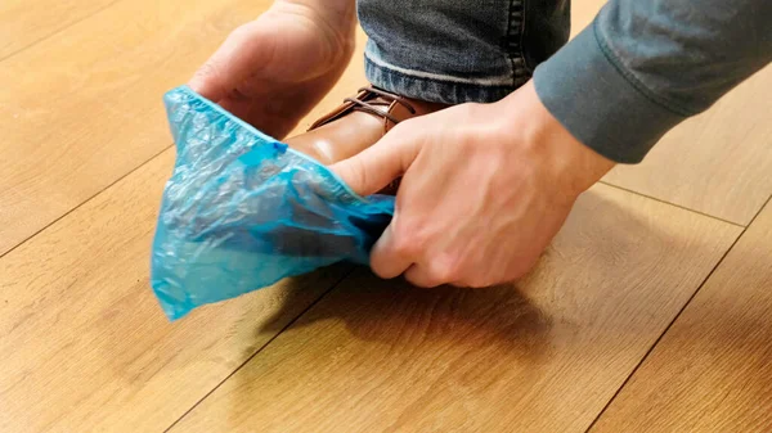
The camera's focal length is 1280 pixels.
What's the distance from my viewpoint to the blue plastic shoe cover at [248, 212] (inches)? Around 36.1 inches.
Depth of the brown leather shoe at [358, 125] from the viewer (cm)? Around 103.4 centimeters.
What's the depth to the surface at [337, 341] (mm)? Around 970 millimeters.
